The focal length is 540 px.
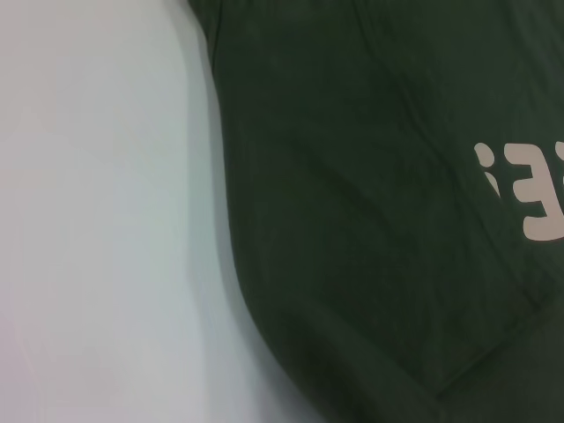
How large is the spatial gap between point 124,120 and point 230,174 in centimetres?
4.5

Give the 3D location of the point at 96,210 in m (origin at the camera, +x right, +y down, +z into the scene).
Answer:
(-0.063, -0.002, 0.190)

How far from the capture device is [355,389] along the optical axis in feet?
0.654

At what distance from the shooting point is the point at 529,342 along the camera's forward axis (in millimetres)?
251

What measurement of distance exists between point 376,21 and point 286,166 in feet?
0.338

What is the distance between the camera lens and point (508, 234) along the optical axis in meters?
0.269

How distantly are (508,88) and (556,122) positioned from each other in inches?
1.48

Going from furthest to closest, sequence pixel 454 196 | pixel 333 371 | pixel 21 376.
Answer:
pixel 454 196 > pixel 333 371 > pixel 21 376

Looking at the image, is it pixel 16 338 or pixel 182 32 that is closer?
pixel 16 338

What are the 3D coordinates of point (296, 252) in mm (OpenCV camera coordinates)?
(8, 15, 213)

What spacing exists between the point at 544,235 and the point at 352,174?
0.116 m

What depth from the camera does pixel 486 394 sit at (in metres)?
0.230

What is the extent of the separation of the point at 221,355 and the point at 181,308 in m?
0.022

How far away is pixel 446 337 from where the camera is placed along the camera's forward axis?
23.2 cm

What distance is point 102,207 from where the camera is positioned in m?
0.192

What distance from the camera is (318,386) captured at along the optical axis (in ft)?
0.655

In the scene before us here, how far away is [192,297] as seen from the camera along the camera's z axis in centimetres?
19.5

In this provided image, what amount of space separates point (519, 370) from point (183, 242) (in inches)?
6.30

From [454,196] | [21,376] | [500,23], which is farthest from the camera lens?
[500,23]

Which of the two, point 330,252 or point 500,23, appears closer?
point 330,252

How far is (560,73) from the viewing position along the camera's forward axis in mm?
328

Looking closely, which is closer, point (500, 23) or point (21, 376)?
point (21, 376)

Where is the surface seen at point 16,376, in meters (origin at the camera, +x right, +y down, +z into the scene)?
(-0.079, 0.050, 0.166)
